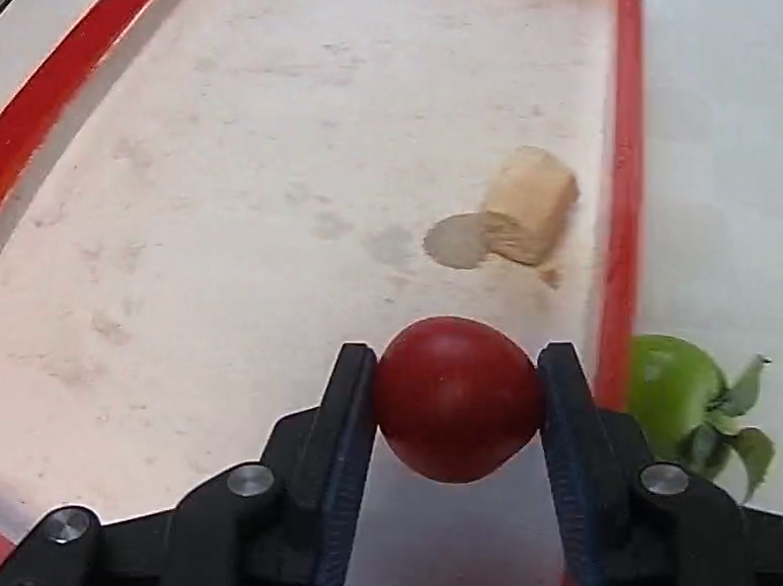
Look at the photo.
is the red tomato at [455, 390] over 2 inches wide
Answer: No
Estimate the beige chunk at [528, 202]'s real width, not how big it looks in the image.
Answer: I'd put it at 0.9 inches.
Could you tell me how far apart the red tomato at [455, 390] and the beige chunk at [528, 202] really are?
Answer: Straight line: 3.1 inches.
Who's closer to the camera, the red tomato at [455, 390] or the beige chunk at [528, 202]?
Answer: It's the red tomato.
